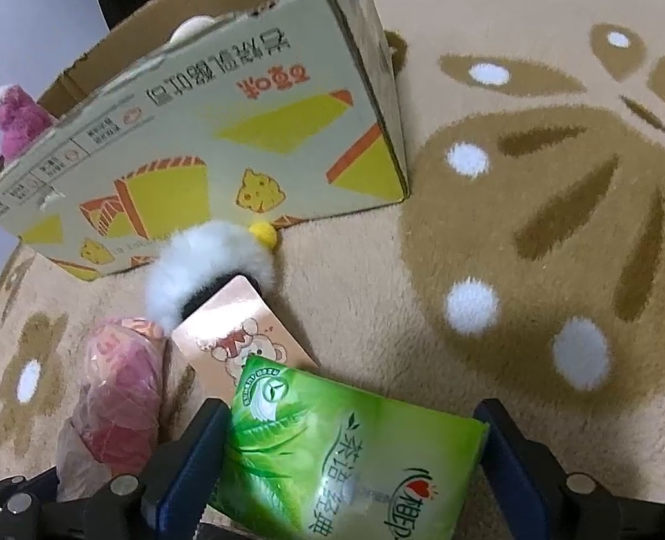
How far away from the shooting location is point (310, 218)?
0.195 metres

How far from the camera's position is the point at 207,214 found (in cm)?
19.2

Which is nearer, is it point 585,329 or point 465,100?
point 585,329

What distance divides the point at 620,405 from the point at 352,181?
140 mm

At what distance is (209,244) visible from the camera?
0.508 ft

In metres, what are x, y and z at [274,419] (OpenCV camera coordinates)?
(-0.017, 0.042, 0.105)

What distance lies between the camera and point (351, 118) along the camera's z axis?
141 mm

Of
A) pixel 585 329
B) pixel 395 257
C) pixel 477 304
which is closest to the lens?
pixel 585 329

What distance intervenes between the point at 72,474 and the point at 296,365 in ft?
0.391

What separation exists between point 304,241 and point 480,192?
8.7 cm

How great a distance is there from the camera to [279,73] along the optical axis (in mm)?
123

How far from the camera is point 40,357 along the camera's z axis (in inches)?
9.42

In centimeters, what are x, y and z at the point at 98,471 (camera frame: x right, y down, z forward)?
(-10.6, 8.7, 13.8)

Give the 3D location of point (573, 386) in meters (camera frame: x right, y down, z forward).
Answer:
(0.084, 0.040, 0.116)

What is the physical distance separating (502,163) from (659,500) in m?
0.160

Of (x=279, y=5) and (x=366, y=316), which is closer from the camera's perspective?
(x=279, y=5)

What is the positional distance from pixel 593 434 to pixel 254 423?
11.1 centimetres

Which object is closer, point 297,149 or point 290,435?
point 290,435

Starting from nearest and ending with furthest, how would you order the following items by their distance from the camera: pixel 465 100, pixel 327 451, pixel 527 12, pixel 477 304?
1. pixel 327 451
2. pixel 477 304
3. pixel 465 100
4. pixel 527 12

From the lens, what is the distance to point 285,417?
4.12 inches

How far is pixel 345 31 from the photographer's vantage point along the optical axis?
0.361 ft

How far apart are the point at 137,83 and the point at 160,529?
0.137 meters

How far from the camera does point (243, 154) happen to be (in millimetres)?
157
